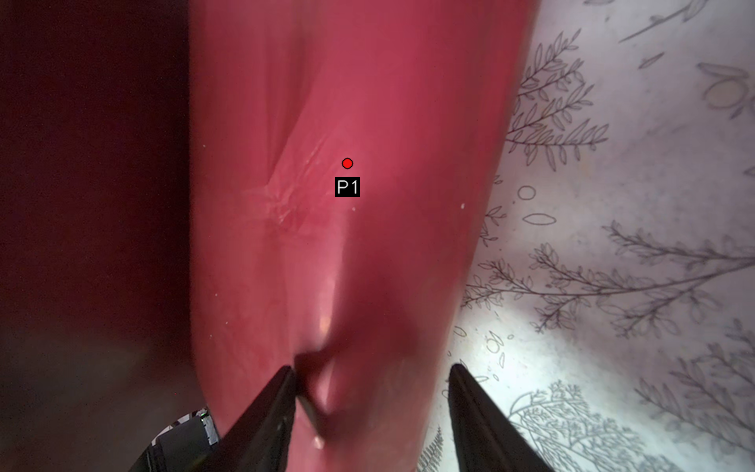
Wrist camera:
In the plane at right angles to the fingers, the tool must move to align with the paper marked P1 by 0.006 meters left and 0.071 meters up.
